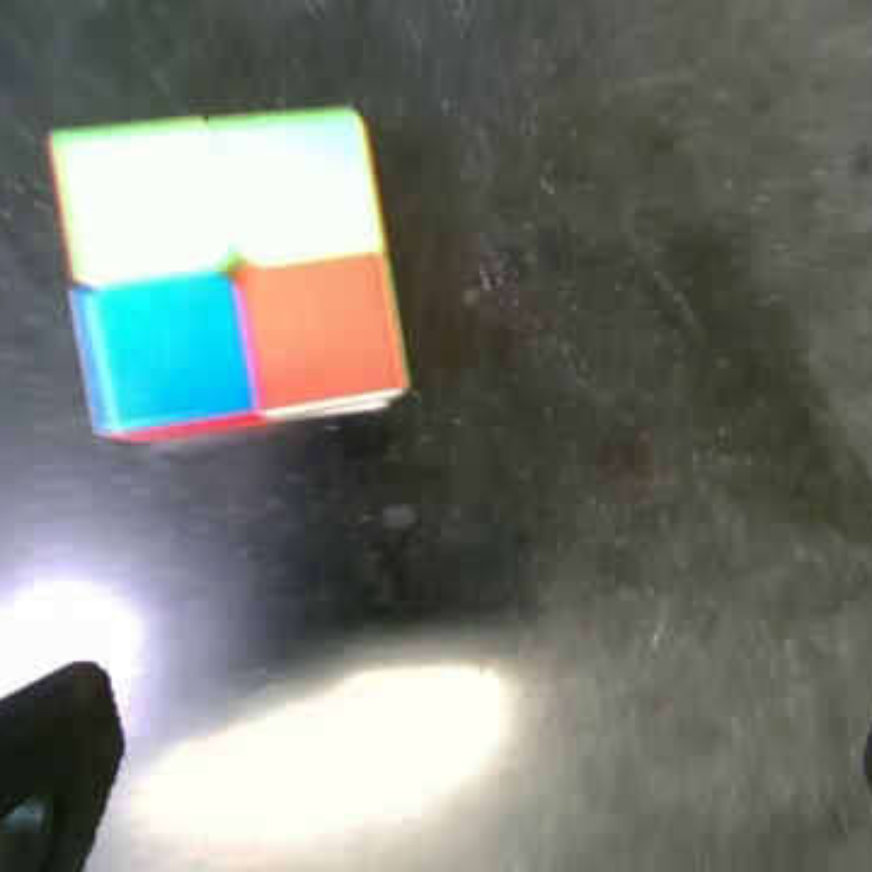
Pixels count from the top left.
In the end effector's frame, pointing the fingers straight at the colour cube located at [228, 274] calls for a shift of 4.5 cm to the left and 3.7 cm up.
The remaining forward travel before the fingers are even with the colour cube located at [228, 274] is 5.4 cm.
